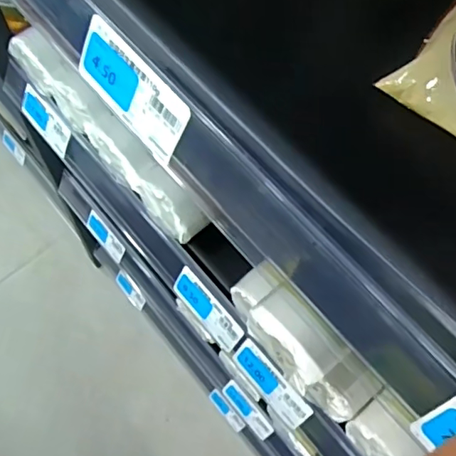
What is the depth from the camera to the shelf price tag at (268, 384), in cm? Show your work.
Opposite edges: (238, 347), (304, 421)
Actual size across the view ≈ 8.5 cm
Size in pixels = sqrt((304 - 238)^2 + (421 - 347)^2) = 99 px
Focal length ≈ 550 px
Depth = focal length * actual size / size in pixels = 550 * 8.5 / 99 = 47.2 cm
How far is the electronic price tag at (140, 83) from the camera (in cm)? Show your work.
Opposite edges: (86, 36), (179, 140)
Actual size across the view ≈ 7.2 cm
Size in pixels = sqrt((179 - 86)^2 + (140 - 36)^2) = 140 px
Depth = focal length * actual size / size in pixels = 550 * 7.2 / 140 = 28.3 cm
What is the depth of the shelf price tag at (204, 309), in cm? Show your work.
Opposite edges: (178, 276), (237, 344)
Actual size across the view ≈ 8.0 cm
Size in pixels = sqrt((237 - 178)^2 + (344 - 276)^2) = 90 px
Depth = focal length * actual size / size in pixels = 550 * 8.0 / 90 = 48.9 cm
